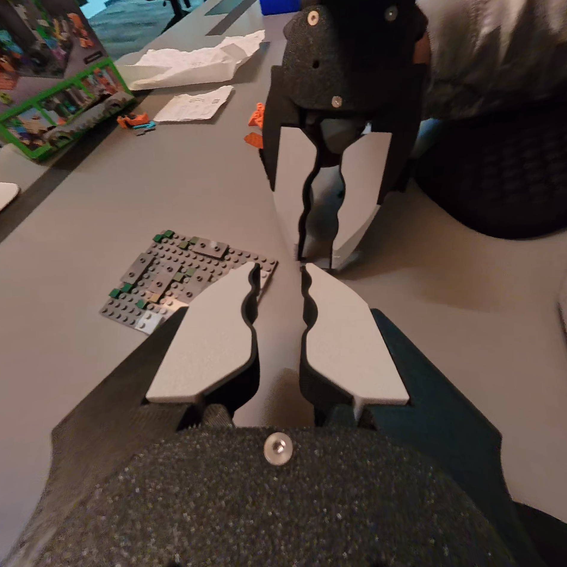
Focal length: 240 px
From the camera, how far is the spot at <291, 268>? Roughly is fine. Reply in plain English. The camera is separated from the spot at <291, 268> by 0.21m.
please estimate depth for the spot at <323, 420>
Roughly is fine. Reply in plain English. From the lens, the spot at <323, 420> is about 0.15m away.
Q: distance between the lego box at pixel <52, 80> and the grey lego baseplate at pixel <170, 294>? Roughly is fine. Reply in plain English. A straight line from the lego box at pixel <52, 80> to the grey lego baseplate at pixel <170, 294> would be 0.39m long.
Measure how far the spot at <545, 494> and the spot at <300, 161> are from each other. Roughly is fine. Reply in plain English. As the crow flies, the spot at <545, 494> to the spot at <300, 161> is 0.23m.
